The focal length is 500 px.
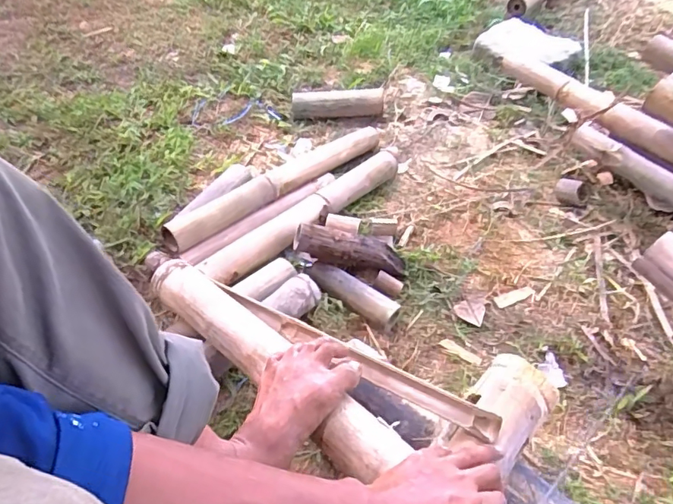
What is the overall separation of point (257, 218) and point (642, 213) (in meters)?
0.854

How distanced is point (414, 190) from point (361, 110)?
0.982 ft

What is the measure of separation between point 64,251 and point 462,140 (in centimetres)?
110.4

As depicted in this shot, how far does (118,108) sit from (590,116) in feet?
3.720

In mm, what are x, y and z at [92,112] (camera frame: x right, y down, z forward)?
(-579, -330, 1181)

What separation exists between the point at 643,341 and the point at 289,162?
0.803 m

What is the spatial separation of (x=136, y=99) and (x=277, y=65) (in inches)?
17.68

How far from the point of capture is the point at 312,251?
907 mm

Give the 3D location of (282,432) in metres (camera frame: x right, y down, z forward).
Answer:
(-0.056, 0.187, 0.516)

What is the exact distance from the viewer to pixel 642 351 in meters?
0.877

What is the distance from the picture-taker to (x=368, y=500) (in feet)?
1.371

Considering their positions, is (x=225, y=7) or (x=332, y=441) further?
(x=225, y=7)

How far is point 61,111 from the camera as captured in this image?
121.5cm

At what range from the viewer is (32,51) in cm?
143.2

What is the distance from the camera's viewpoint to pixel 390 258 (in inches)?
37.12

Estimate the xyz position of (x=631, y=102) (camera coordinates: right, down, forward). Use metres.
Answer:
(0.627, -0.317, 1.058)

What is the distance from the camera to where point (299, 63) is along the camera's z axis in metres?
1.508

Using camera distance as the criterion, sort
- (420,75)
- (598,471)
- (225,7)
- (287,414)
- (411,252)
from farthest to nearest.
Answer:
(225,7), (420,75), (411,252), (598,471), (287,414)

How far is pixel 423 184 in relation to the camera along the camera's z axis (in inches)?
45.60

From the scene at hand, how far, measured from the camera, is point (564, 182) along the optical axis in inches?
44.98

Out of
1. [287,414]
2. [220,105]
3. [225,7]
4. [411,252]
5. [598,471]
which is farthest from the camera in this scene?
[225,7]

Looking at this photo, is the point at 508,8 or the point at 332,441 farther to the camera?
the point at 508,8

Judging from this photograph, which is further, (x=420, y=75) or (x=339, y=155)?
(x=420, y=75)
